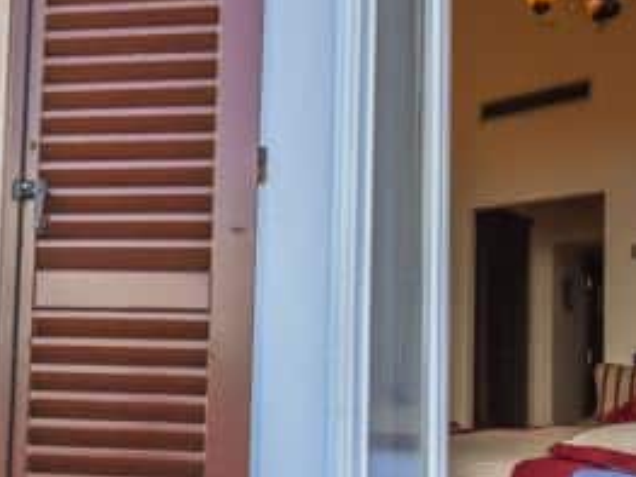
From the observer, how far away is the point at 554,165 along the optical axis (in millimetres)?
6410

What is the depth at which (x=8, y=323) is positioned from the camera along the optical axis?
1.41m

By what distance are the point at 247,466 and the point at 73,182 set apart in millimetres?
663

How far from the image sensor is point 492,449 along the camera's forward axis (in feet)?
9.51

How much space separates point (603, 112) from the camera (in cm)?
625

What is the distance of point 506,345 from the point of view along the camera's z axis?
7149 mm

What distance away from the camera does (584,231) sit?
7926 millimetres

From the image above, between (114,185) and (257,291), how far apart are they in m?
0.36

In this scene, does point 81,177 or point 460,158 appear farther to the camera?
point 460,158

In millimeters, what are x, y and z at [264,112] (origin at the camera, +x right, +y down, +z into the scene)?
(-126, -246, 1556)

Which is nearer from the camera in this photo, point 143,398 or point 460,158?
point 143,398

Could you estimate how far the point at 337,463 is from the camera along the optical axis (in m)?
1.57

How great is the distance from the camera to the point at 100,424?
1.40 metres

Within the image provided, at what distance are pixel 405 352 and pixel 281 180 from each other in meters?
0.63

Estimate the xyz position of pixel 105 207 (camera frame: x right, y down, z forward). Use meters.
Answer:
(-0.43, -0.07, 1.47)

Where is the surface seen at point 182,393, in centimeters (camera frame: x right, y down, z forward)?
(-27, 30, 142)

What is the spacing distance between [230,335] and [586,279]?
7.59 metres

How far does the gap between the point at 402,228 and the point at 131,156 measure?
763mm

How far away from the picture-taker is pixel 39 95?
1492 mm

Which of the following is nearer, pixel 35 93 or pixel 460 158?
pixel 35 93

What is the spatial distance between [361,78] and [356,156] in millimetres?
174
